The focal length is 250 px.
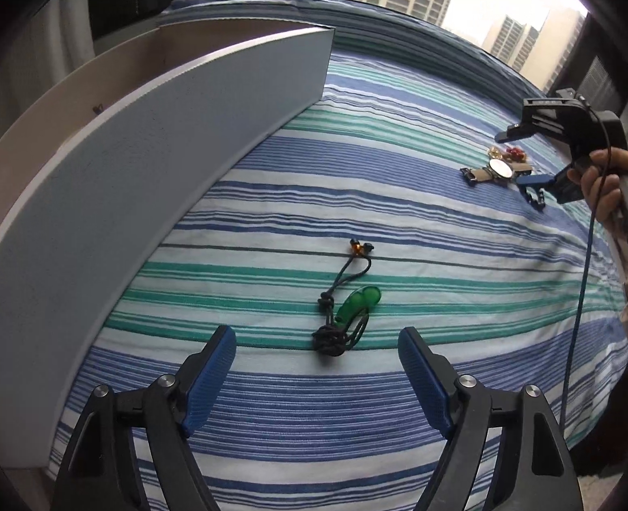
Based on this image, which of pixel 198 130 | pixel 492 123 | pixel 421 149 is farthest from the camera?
pixel 492 123

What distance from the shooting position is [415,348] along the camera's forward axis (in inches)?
3.65

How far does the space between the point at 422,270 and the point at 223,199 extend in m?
0.153

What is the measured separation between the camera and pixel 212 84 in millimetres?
114

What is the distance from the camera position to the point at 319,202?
0.597 feet

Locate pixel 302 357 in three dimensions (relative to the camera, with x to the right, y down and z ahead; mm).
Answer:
(-6, 56, 130)

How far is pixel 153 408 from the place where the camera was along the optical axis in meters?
0.054

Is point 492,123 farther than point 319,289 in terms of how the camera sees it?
Yes

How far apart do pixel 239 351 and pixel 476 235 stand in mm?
214

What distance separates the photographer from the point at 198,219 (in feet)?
0.530

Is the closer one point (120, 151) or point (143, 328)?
point (120, 151)

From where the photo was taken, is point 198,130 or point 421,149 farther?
point 421,149

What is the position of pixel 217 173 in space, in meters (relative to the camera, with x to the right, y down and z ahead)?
(-0.074, -0.063, 0.174)

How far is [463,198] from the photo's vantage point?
21.5 centimetres

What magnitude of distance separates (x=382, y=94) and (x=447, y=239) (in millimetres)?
255

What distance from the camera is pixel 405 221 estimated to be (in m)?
0.186

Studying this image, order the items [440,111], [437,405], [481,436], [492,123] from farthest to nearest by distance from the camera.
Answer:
[492,123]
[440,111]
[437,405]
[481,436]

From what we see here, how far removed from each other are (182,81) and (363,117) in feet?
0.707

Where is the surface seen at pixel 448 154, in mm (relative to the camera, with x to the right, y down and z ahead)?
(159, -120, 249)

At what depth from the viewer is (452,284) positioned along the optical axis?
165 mm

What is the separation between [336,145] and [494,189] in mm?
199

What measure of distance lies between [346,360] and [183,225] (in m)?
0.139

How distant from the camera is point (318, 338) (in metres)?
0.130
